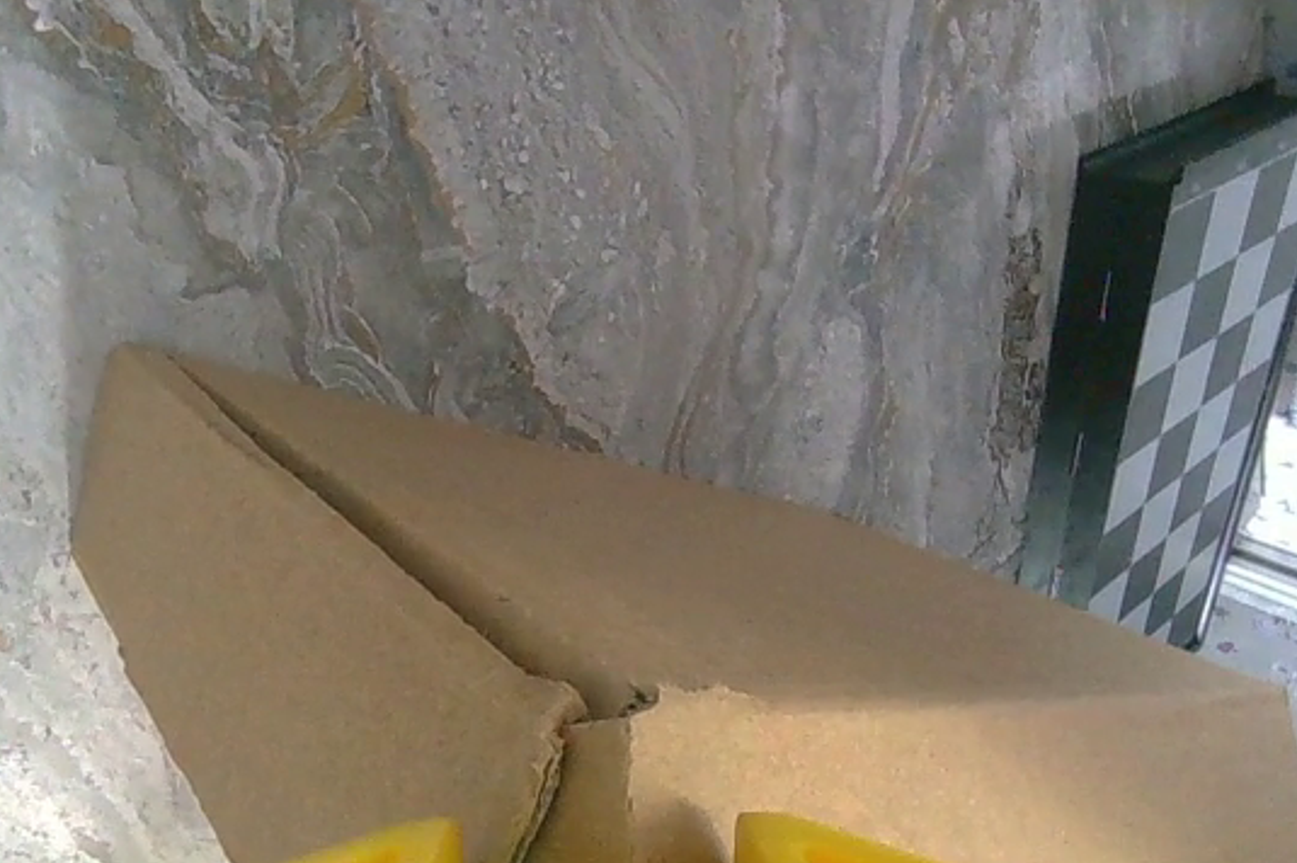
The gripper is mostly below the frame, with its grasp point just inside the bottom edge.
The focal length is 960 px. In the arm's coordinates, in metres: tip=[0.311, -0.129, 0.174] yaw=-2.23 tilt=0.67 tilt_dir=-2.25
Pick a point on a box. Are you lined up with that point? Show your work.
Box: at (384, 616)
Where the gripper would land if it went straight down: (547, 819)
Error right in the picture ≈ 0.003 m
Error up in the picture ≈ 0.003 m
Picture right, in the arm's axes = (cos(yaw), sin(yaw)) = (cos(-2.23), sin(-2.23)) = (-0.612, -0.790)
Picture up, in the arm's axes = (-sin(yaw), cos(yaw)) = (0.790, -0.612)
Move = error right × picture right + error up × picture up = 0.003 × (-0.612, -0.790) + 0.003 × (0.790, -0.612) = (0.001, -0.004) m
Goal = tip + move = (0.311, -0.129) + (0.001, -0.004) = (0.312, -0.133) m
Length of the move = √(0.001² + (-0.004)²) = 0.004 m
Lined up (within 0.02 m)? 0.004 < 0.02, so yes
